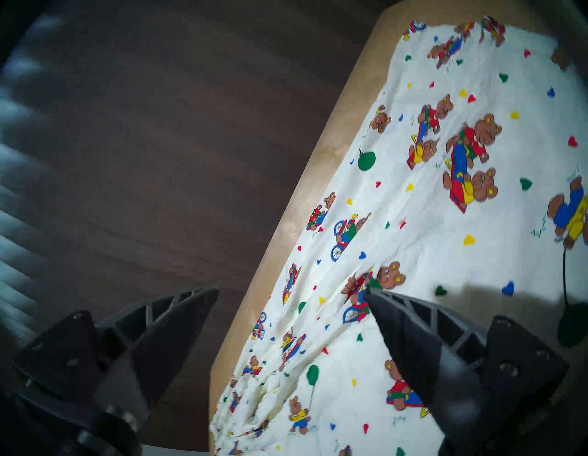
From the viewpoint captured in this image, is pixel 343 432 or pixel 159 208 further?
pixel 159 208

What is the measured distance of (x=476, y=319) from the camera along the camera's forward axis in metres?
0.132

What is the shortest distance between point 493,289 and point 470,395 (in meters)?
0.124

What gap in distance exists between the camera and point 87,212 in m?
0.940

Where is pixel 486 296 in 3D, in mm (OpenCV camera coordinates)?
(134, 48, 132)

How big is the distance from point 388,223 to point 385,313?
0.162m

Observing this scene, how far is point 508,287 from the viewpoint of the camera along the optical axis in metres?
0.120

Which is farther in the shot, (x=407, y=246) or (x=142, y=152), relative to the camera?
(x=142, y=152)

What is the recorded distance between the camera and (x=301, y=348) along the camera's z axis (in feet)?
0.908

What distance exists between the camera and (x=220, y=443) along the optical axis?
417mm

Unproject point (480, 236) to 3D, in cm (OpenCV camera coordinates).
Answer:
(14.1, 0.8, 14.7)

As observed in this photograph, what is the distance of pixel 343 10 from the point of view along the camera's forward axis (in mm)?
759

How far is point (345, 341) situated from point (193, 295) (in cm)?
19.8

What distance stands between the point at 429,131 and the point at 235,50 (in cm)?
87.8

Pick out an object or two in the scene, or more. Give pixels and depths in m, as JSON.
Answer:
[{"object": "table", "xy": [304, 197], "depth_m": 0.467}]

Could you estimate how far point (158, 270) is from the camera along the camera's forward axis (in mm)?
1151

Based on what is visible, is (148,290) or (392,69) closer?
(392,69)

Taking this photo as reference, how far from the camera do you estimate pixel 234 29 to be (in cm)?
73.7
